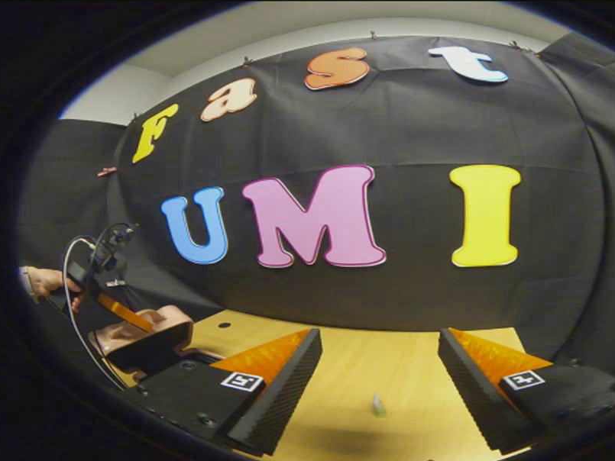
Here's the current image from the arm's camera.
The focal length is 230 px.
Which of the surface at [195, 256] and the surface at [357, 154] is at the greater distance from the camera?
1. the surface at [195, 256]
2. the surface at [357, 154]
Answer:
1
The surface at [516, 359] and the surface at [232, 124]: which of them is farther from the lens?
1. the surface at [232, 124]
2. the surface at [516, 359]
Answer:
1
Under 750 mm from the camera, the surface at [277, 100]?
1. No
2. Yes
Answer:
2
